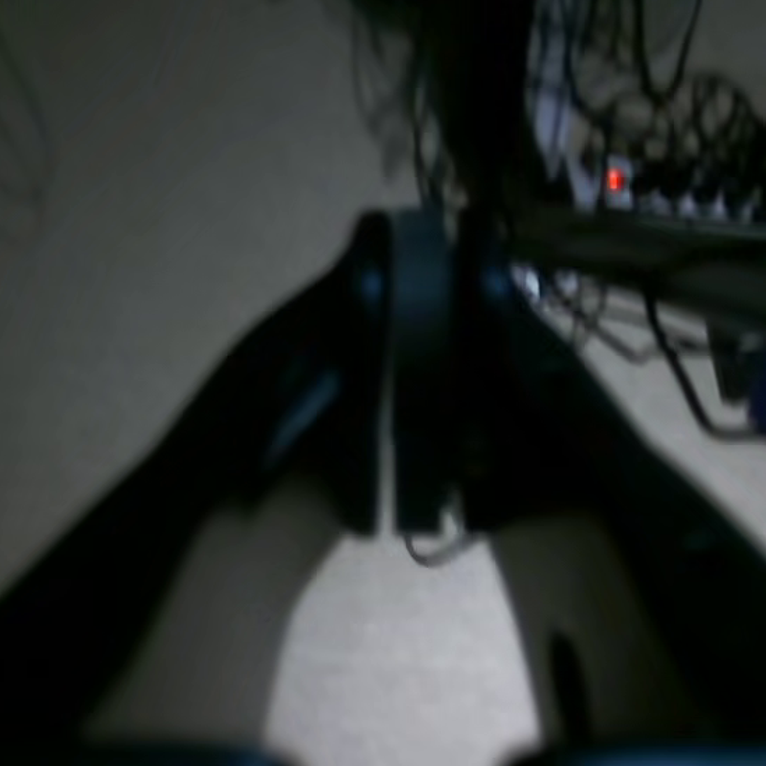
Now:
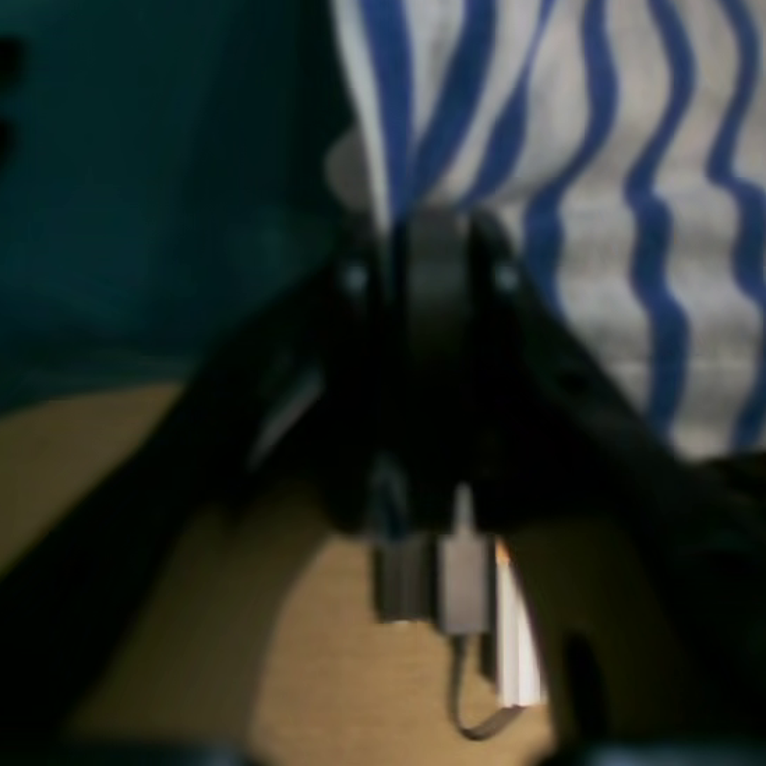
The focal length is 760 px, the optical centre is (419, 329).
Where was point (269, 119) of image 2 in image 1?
out of view
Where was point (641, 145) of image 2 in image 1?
out of view
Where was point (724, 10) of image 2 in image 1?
out of view
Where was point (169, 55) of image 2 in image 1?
out of view
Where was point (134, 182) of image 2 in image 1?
out of view
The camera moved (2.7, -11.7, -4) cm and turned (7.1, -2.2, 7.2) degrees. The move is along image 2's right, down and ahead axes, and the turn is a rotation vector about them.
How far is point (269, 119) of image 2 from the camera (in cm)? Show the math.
Match in image 1: out of view, so can't triangulate
Depth ≈ 19.3 cm
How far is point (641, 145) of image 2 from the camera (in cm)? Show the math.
Match in image 1: out of view, so can't triangulate
Depth ≈ 18.7 cm
